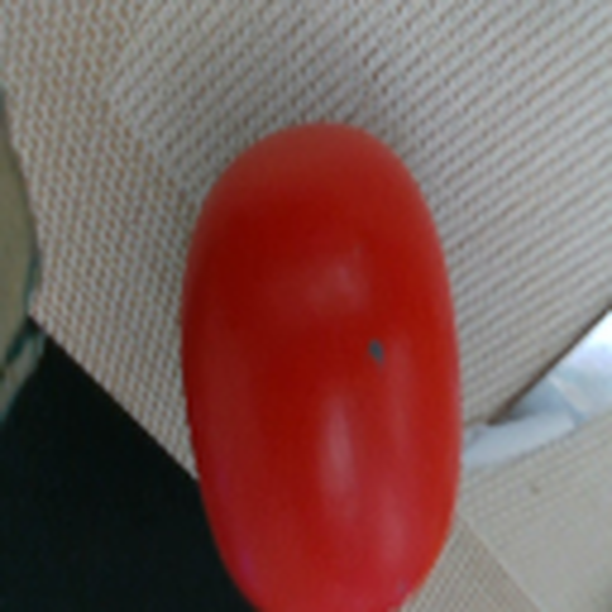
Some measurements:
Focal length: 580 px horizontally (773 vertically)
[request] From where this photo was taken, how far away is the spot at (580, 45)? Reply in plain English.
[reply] I'd say 10.0 cm.
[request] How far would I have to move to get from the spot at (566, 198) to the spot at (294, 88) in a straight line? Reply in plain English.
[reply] Roughly 5.3 cm in a straight line.
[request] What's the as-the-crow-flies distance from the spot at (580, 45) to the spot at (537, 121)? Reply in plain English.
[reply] Best guess: 1.1 cm.
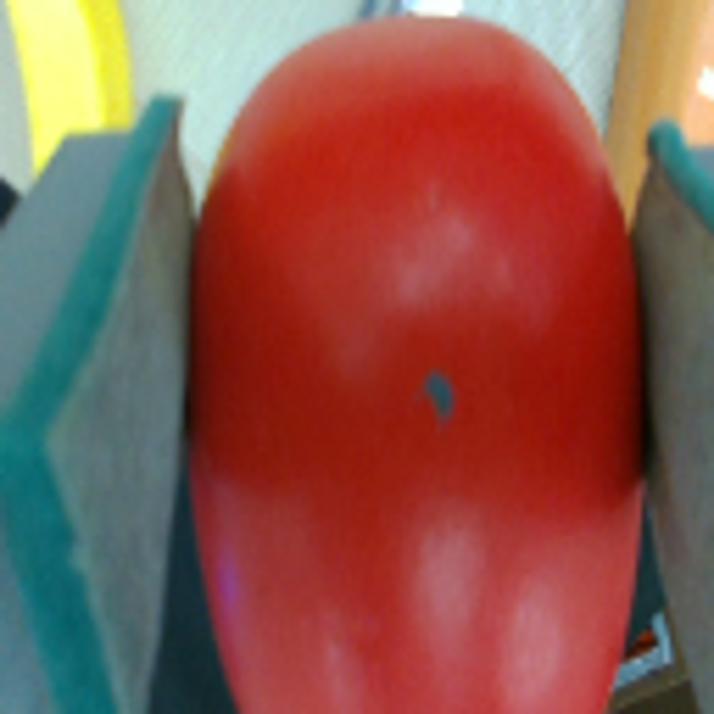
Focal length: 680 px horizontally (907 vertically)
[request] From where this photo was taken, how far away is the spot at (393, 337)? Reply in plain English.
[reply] I'd say 5.9 cm.
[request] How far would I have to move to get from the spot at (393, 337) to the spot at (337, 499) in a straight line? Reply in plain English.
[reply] Roughly 1.2 cm in a straight line.
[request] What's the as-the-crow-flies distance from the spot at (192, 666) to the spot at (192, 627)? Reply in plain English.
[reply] Best guess: 1.7 cm.
